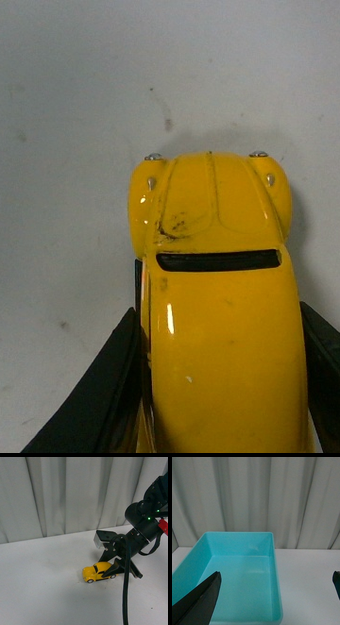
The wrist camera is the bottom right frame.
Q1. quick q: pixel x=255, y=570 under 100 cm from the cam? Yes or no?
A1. Yes.

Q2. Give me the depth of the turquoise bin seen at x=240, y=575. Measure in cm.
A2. 44.7 cm.

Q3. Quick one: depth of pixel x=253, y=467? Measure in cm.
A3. 41.9 cm.

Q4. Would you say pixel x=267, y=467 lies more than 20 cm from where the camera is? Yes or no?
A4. Yes.

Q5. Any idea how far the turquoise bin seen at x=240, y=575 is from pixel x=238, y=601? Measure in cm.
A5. 9.4 cm.

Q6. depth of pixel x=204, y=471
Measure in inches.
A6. 16.6 in.

